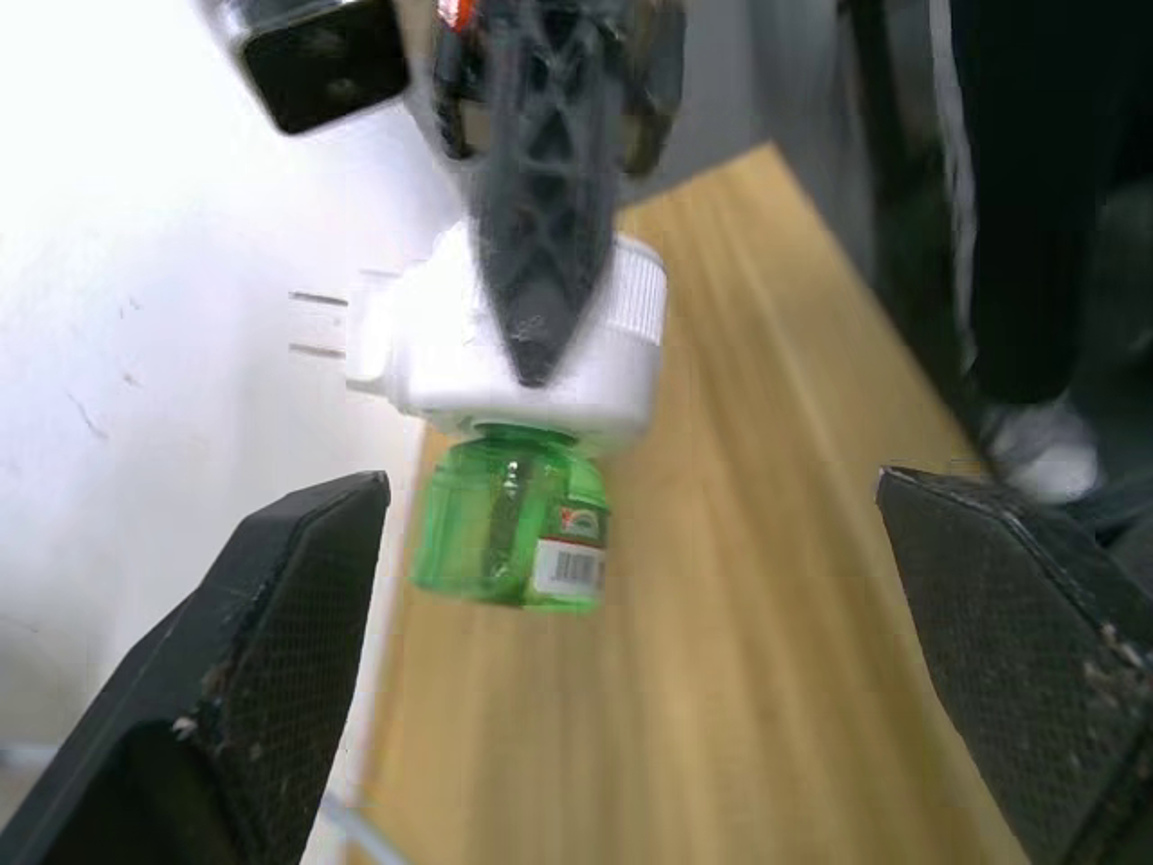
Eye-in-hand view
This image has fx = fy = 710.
In camera coordinates, the small green bottle near [514, 536] has a depth of 0.114 meters.
In reality, the small green bottle near [514, 536] is 0.031 meters wide.
